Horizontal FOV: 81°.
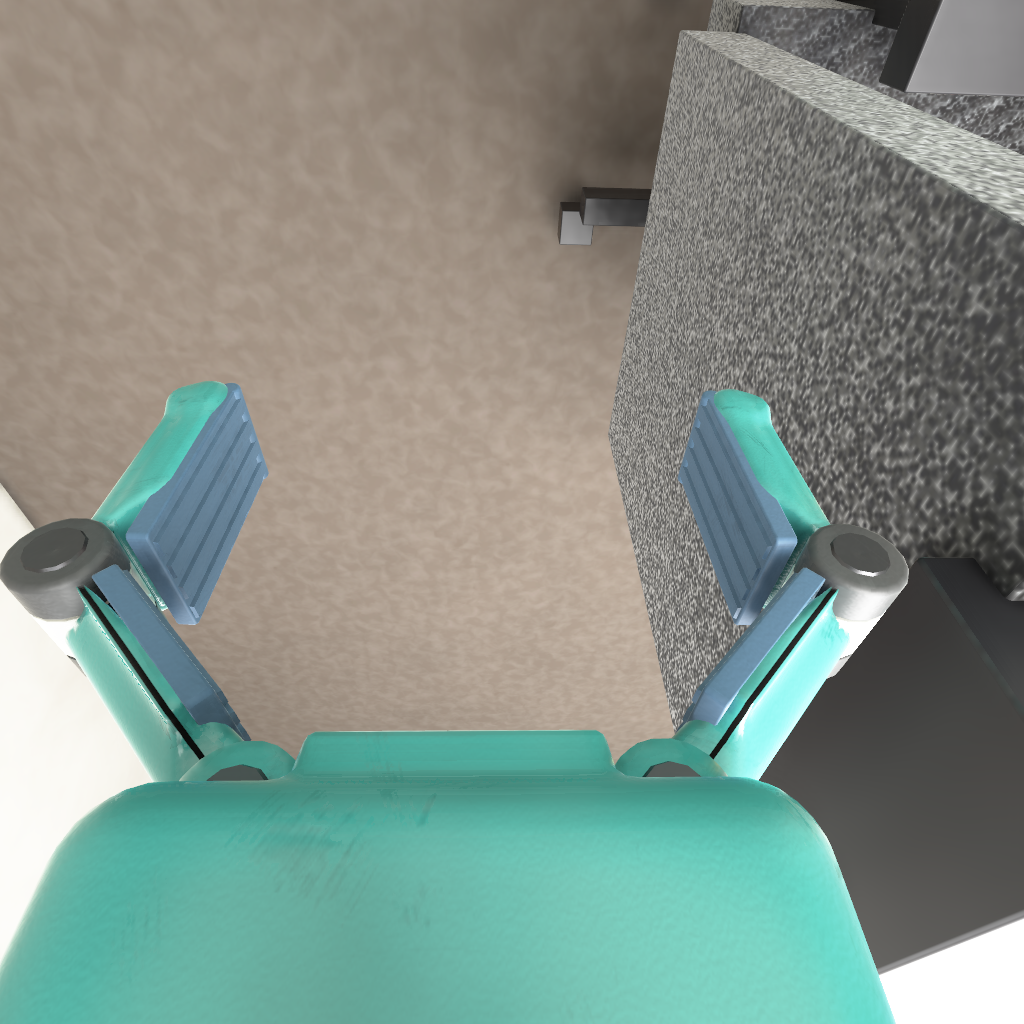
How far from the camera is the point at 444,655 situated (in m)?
2.21

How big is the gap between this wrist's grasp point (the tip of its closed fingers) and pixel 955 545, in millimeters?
193

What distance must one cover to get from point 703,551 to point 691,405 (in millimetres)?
125

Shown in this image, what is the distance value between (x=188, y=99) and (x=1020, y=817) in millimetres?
1336

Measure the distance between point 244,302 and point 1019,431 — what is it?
1351 mm

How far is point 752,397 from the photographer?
0.12 metres

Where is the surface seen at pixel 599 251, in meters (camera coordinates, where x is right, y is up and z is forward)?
(0.175, 0.520, 1.200)

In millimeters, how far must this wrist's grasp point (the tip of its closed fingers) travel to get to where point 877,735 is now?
207

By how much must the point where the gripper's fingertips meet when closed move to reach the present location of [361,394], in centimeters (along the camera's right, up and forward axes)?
(-34.8, 25.9, 128.7)

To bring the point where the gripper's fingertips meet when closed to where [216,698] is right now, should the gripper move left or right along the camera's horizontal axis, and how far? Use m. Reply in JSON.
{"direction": "left", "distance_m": 0.029}

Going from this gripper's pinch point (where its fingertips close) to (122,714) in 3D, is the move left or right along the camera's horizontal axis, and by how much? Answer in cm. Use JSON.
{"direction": "left", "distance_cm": 4.4}

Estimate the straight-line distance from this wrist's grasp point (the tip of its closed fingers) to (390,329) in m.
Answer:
1.26

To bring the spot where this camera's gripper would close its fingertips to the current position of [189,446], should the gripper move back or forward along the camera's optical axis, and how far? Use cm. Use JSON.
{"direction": "back", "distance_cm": 2.6}

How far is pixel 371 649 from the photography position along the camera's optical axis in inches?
85.66

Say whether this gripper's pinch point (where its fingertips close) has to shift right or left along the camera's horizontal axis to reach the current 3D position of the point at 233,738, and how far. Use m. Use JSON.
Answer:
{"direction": "left", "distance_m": 0.028}

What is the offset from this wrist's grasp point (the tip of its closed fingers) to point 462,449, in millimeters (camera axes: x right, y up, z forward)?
(-119, 142, 1408)

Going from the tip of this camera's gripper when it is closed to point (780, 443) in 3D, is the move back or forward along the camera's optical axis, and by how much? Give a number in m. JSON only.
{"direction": "back", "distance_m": 0.019}

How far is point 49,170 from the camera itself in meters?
1.08

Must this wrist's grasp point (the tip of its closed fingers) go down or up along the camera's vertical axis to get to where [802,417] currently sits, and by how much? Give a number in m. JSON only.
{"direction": "up", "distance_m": 0.033}

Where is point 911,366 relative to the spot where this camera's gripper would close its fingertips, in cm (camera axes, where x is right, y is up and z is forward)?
(17.0, 4.1, 10.9)
